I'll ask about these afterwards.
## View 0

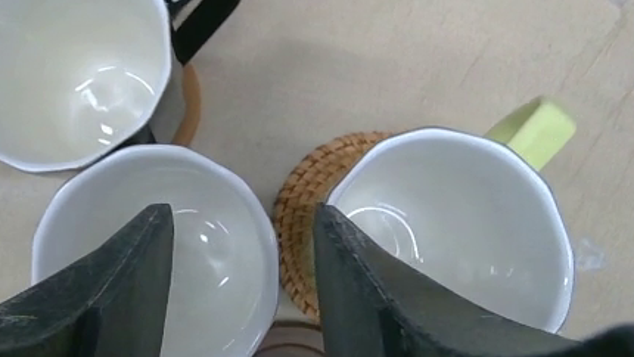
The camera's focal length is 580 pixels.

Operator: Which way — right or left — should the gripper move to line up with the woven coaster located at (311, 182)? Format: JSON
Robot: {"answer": "right"}
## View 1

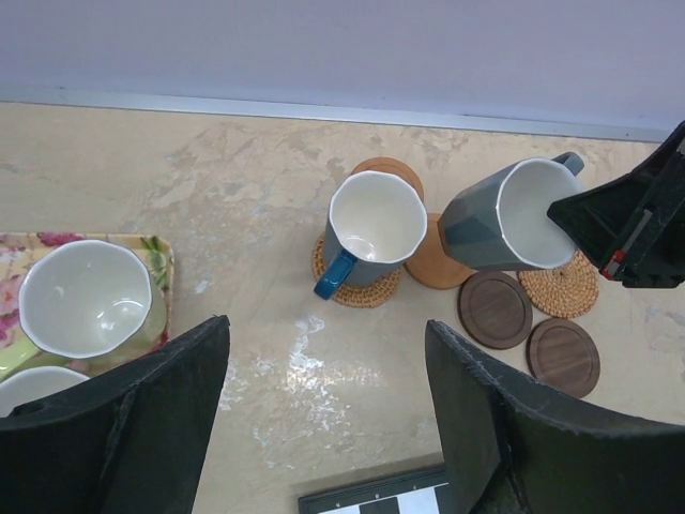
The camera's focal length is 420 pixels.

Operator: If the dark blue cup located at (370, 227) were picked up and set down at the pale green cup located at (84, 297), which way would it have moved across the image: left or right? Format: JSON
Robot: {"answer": "left"}
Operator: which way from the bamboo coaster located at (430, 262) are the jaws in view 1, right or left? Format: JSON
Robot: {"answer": "left"}
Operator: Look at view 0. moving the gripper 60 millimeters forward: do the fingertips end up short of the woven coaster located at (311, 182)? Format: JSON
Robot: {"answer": true}
